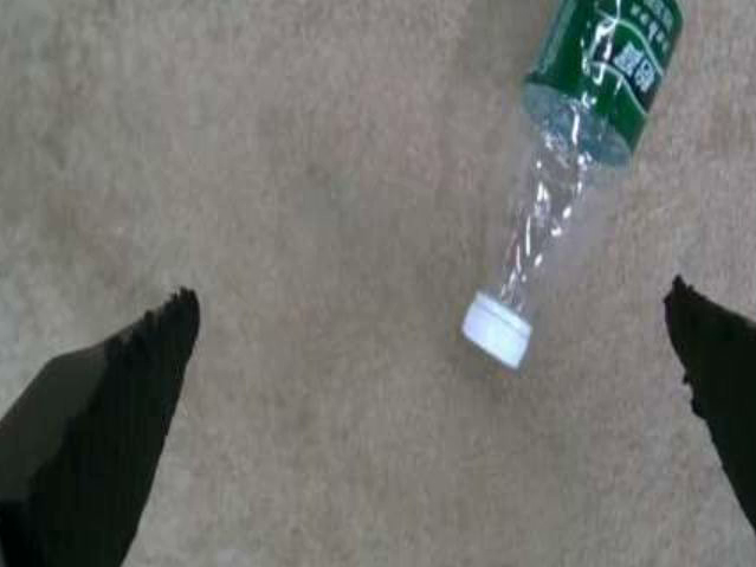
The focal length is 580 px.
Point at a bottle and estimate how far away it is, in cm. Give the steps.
Location: (590, 85)
Opposite edges: (521, 109), (631, 152)
Span in the image = √((631 − 521)² + (152 − 109)²) = 118 px
Physical span ≈ 5.5 cm
Distance = focal length × physical span ÷ span in the image = 580 × 5.5 ÷ 118 = 27.0 cm
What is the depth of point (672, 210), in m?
0.31
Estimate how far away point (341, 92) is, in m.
0.32
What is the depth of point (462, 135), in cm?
31.7
